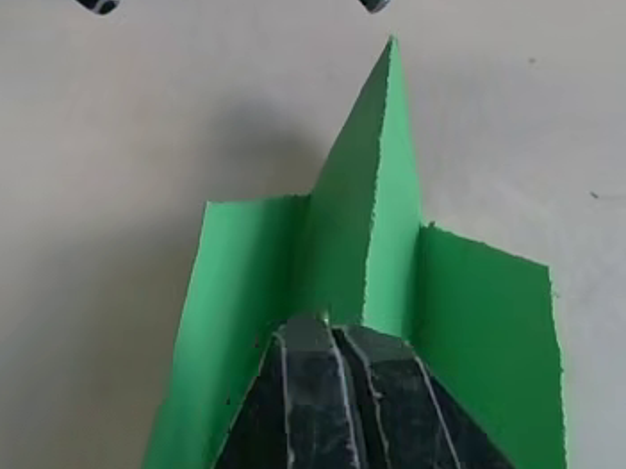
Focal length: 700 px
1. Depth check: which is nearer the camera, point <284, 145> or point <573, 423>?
point <573, 423>
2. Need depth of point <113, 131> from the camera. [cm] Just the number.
18.9
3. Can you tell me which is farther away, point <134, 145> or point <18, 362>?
point <134, 145>
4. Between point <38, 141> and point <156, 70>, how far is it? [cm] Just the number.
4.4
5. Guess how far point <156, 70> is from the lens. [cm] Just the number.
20.9
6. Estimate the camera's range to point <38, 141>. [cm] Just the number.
18.2
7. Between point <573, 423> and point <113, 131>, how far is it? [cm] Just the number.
13.5
